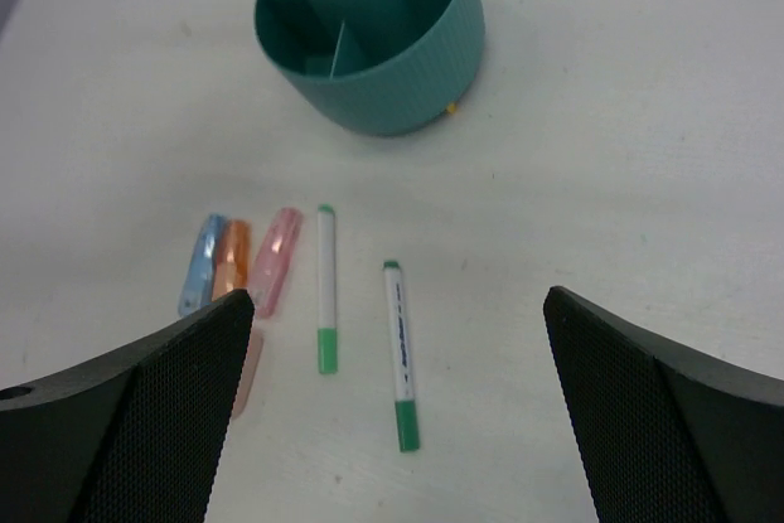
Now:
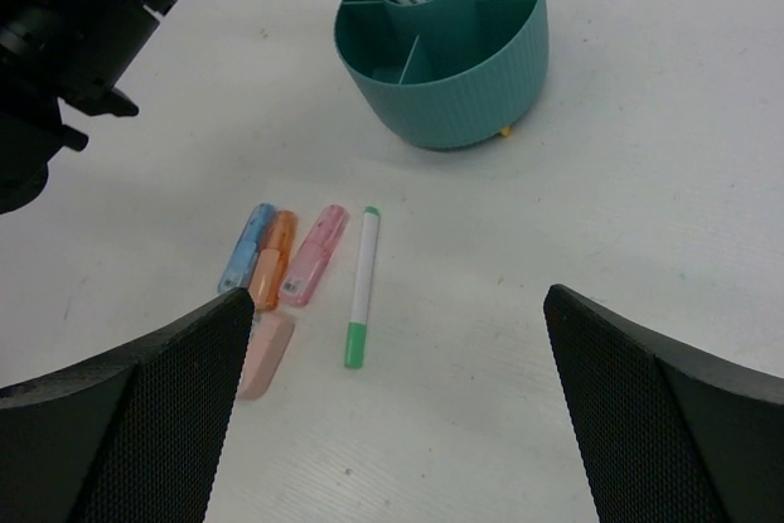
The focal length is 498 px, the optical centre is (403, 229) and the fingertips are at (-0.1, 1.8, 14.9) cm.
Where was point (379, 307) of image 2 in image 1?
[346, 309]
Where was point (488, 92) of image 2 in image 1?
[426, 72]
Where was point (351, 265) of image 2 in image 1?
[311, 268]
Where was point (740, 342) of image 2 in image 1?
[705, 297]
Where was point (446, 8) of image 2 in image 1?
out of view
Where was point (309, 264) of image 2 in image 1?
[269, 272]
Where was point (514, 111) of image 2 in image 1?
[457, 87]
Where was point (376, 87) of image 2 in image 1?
[308, 84]
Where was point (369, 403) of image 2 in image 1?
[350, 408]
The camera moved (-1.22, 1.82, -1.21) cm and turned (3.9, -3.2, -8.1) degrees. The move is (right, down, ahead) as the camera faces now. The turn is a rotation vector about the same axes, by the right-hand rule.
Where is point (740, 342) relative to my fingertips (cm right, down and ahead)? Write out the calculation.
Same point in image 1: (705, 297)
Lens distortion: small
With the camera's turn undone = (705, 297) rotated by (-3.9, 3.2, 8.1) degrees = (733, 381)
Shift in y = 381 - 342 = 39 px
Pixels from centre = 381 - 229 = 152 px
Depth = (focal length · move down - pixels from centre · move ahead) / shift = (498 · 1.82 - 152 · (-1.21)) / 39 = (906.36 - (-183.92)) / 39 = 1090.28 / 39 = 28.0 cm
Right of the camera ≈ 19.3 cm
Down from the camera ≈ 6.4 cm
Offset = (right, down, depth) - fingertips = (19.3, 6.4, 28.0) - (-0.1, 1.8, 14.9) = (19.4, 4.6, 13.1) cm
Would closing now pinch that exact spot? no
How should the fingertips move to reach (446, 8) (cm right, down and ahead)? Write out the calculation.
Same point in image 1: out of view, so can't triangulate
Estimated depth ≈ 30.9 cm
Right of the camera ≈ 2.7 cm
Down from the camera ≈ -13.9 cm
Offset = (right, down, depth) - fingertips = (2.7, -13.9, 30.9) - (-0.1, 1.8, 14.9) = (2.8, -15.7, 16.0) cm
Would closing now pinch that exact spot? no
